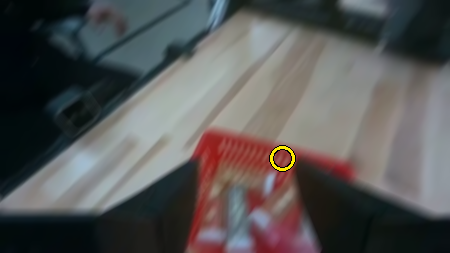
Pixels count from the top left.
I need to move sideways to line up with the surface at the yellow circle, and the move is 4.9cm right.
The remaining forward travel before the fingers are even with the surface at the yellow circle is 11.9cm.
